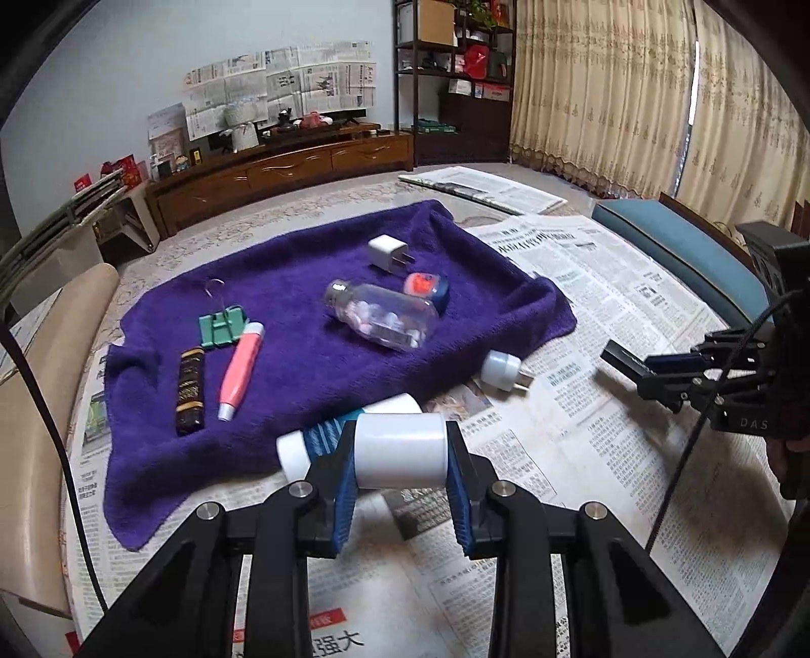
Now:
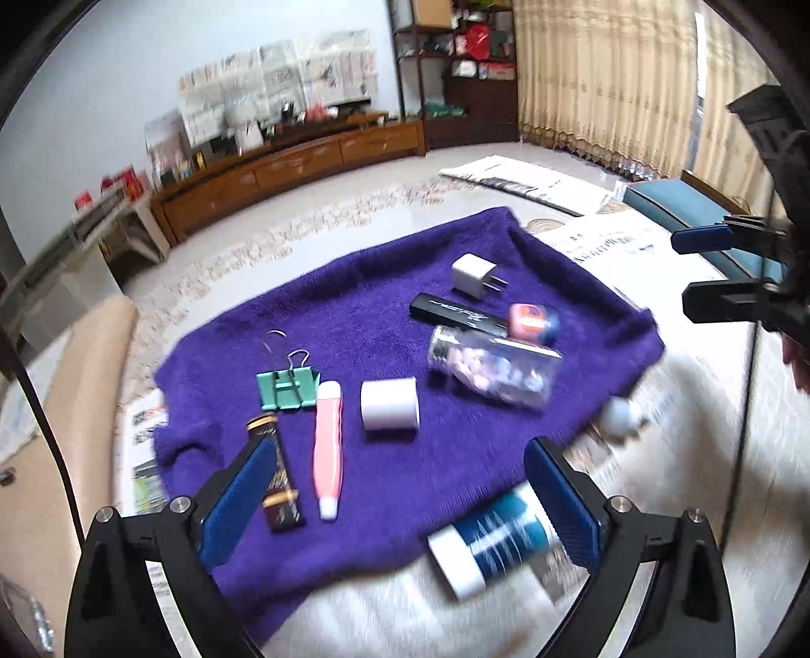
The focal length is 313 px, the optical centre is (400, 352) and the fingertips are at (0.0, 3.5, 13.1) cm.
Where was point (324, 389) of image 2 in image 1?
[249, 327]
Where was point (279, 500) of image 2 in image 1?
[188, 407]
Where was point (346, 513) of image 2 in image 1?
[237, 420]
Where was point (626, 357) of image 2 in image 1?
[510, 315]
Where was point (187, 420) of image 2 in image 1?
[135, 345]
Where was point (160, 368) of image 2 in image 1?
[126, 313]
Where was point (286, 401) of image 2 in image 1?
[220, 337]
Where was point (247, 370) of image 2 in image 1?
[193, 318]
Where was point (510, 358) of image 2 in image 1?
[387, 306]
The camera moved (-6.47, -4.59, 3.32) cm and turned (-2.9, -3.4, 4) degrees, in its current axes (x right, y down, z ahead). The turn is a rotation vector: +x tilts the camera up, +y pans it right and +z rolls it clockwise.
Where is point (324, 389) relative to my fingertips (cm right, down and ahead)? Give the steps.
In image 1: (249, 327)
Lens distortion: small
Without the rotation = (249, 327) rotated by (2.9, 3.4, -4) degrees = (269, 322)
Parallax in y = 322 - 389 = -67 px
Pixels from centre = 322 - 352 = -30 px
Depth = (focal length × move down - pixels from centre × move ahead) / parallax = (313 × (-4.59) - (-30) × 3.32) / (-67) = (-1436.67 - (-99.6)) / (-67) = -1337.07 / (-67) = 20.0 cm
Right of the camera ≈ -5.0 cm
Down from the camera ≈ 2.5 cm
Offset = (right, down, depth) - fingertips = (-5.0, 2.5, 20.0) - (0.0, 3.5, 13.1) = (-5.0, -1.0, 6.9) cm
Would closing now pinch that exact spot? no
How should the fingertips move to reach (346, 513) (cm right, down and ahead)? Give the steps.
In image 1: (237, 420)
Lens distortion: significant, but it mostly cancels in the depth
Without the rotation = (237, 420) rotated by (2.9, 3.4, -4) degrees = (266, 412)
Parallax in y = 412 - 513 = -101 px
Pixels from centre = 412 - 352 = 60 px
Depth = (focal length × move down - pixels from centre × move ahead) / parallax = (313 × (-4.59) - 60 × 3.32) / (-101) = (-1436.67 - 199.2) / (-101) = -1635.87 / (-101) = 16.2 cm
Right of the camera ≈ -3.1 cm
Down from the camera ≈ 9.4 cm
Offset = (right, down, depth) - fingertips = (-3.1, 9.4, 16.2) - (0.0, 3.5, 13.1) = (-3.1, 5.9, 3.1) cm
Would closing now pinch that exact spot? no
